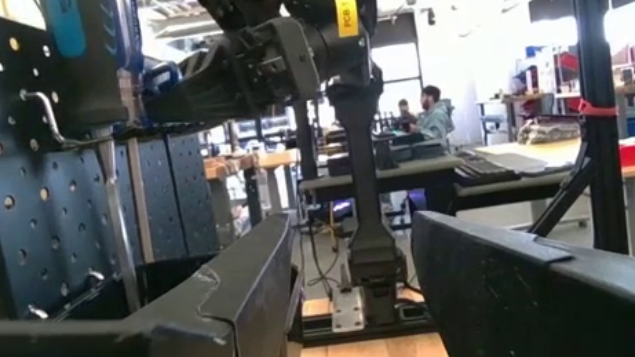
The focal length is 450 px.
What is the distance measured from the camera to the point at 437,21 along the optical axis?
460.3cm

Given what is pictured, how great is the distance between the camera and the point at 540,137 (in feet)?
10.855

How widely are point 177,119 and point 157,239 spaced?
0.100 metres

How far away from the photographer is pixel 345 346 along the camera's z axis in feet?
2.336

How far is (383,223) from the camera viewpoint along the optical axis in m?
0.708

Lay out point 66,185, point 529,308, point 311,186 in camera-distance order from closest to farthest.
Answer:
point 529,308 → point 66,185 → point 311,186

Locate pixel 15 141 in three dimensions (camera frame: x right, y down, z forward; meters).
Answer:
(-0.167, -0.021, 0.245)

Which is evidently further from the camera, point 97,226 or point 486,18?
point 486,18

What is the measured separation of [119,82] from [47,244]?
10.5 cm

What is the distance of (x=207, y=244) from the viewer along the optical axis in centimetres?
45.8

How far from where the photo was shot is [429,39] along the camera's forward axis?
15.181 feet

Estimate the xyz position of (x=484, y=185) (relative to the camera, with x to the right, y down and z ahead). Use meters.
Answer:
(0.458, 0.018, 1.224)

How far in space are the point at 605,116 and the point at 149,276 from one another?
0.645 meters

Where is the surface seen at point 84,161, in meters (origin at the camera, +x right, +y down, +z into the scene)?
(-0.153, -0.011, 0.293)

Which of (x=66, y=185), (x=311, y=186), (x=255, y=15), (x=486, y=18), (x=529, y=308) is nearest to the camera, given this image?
(x=529, y=308)

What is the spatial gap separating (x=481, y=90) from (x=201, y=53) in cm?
476.2

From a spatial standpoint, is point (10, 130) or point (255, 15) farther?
point (255, 15)

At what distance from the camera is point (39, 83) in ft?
0.854

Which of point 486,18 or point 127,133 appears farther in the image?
point 486,18

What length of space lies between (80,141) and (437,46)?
477.4 cm

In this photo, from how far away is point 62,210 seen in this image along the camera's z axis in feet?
0.894

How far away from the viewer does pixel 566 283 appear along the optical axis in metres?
0.060

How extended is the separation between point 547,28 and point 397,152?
4.143 meters
